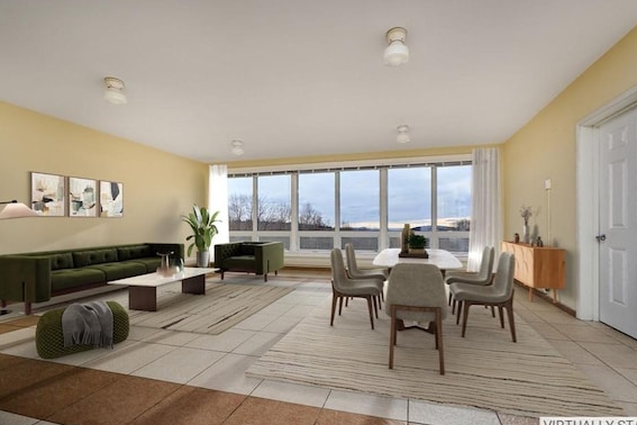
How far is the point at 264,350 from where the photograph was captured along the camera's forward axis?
2650 millimetres

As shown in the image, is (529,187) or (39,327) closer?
(39,327)

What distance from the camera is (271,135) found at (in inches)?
217

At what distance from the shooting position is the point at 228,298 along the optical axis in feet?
14.6

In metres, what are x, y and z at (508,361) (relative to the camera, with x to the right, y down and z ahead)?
(1.50, 1.17, 2.25)

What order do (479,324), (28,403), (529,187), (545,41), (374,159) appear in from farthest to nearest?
(374,159)
(529,187)
(479,324)
(545,41)
(28,403)

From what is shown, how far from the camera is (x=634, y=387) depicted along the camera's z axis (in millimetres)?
1860

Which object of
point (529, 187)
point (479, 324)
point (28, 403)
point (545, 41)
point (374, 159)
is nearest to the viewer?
point (28, 403)

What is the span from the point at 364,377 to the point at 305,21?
109 inches

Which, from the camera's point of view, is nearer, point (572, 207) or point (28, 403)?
point (28, 403)

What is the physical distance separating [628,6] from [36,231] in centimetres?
721

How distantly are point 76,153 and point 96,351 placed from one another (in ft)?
12.6

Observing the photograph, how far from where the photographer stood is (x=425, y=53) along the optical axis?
277cm

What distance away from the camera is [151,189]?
649cm

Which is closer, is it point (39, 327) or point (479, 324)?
point (39, 327)

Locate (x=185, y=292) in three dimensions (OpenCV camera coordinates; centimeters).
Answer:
(-208, 127, 477)

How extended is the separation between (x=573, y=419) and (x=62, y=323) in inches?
148

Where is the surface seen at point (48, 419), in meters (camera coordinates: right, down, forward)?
(-1.55, 1.19, 1.79)

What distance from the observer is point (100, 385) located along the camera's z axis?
214cm

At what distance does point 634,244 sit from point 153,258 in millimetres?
6848

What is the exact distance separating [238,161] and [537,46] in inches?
257

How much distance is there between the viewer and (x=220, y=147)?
643 cm

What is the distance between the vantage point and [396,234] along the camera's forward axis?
6.69 metres
